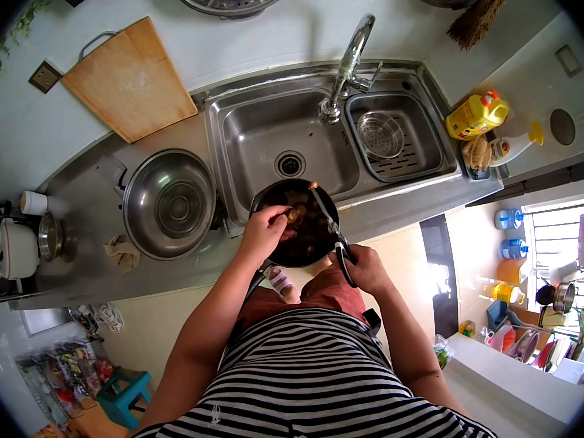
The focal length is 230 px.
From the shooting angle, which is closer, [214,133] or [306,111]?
[214,133]

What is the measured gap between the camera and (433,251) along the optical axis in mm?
1327

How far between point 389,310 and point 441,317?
4.910 feet

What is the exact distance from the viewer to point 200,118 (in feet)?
1.90

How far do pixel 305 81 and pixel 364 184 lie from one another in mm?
366

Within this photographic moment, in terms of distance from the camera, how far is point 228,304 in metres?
0.33

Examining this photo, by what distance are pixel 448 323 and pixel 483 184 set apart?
128.5cm

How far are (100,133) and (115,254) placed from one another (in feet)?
1.28

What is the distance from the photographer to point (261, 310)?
0.47m

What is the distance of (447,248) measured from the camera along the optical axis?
1.33 metres

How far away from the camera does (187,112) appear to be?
1.807 feet

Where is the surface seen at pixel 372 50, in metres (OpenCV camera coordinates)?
(0.256, -0.544, 0.537)

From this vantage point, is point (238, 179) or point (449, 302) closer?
point (238, 179)

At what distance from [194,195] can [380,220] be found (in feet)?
1.64

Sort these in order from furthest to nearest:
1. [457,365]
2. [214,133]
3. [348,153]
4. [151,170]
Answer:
[457,365] > [348,153] > [214,133] > [151,170]

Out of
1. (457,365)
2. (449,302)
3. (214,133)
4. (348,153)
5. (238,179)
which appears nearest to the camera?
(214,133)

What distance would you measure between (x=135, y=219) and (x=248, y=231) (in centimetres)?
35.6

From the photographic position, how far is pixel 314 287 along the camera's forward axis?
71.0cm

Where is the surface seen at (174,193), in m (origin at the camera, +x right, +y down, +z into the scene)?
(-0.317, -0.068, 0.546)

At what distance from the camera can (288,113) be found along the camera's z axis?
0.75 metres

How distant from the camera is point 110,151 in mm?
547

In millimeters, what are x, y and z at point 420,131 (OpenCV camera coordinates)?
(469, -322, 682)
